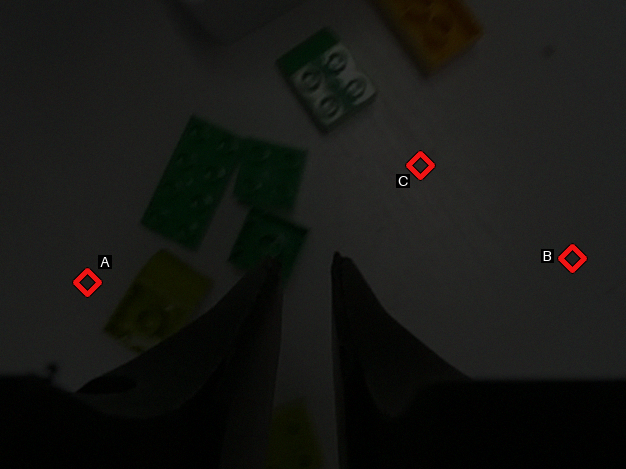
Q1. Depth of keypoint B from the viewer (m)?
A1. The depth at keypoint B is 0.323 metres.

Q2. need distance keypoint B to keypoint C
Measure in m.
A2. Straight-line distance, keypoint B to keypoint C: 0.093 metres.

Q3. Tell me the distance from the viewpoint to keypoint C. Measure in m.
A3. The distance between the lens and keypoint C is 0.326 metres.

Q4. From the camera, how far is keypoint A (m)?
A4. The camera's distance to keypoint A comes out to 0.333 metres.

